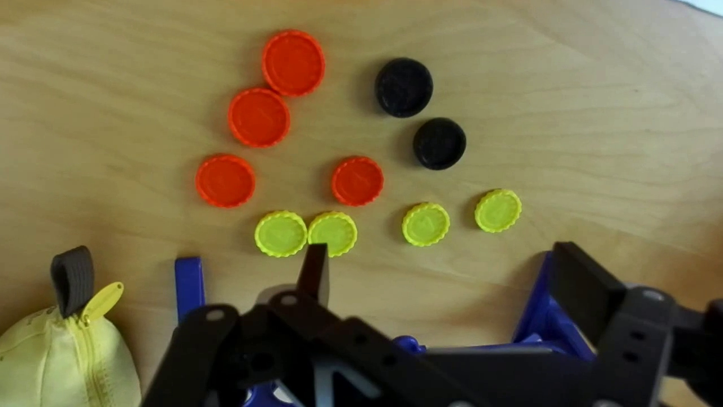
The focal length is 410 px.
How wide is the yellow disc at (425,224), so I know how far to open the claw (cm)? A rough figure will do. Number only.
3
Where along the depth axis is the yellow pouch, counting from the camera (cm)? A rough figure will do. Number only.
24
